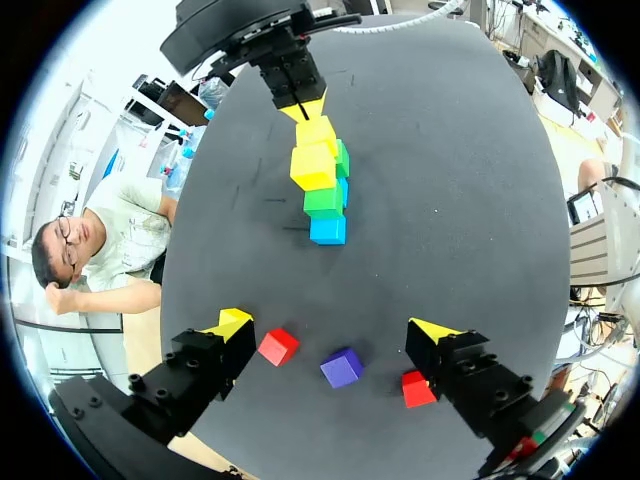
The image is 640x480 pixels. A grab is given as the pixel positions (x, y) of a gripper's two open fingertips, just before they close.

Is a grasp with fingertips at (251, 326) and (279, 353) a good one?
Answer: No

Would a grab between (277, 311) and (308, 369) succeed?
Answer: No

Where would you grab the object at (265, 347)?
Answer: [[265, 332], [300, 360]]

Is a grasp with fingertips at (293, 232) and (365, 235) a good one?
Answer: No

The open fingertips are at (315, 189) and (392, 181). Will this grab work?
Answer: No

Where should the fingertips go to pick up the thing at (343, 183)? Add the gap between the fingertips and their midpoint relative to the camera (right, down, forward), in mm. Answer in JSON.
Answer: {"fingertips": [[283, 181], [363, 173]], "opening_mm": 78, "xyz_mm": [-8, -63, 187]}

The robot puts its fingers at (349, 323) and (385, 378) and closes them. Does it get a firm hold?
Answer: No

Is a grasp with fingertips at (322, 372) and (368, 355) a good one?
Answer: Yes

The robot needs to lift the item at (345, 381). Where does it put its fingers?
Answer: [[331, 340], [356, 386]]

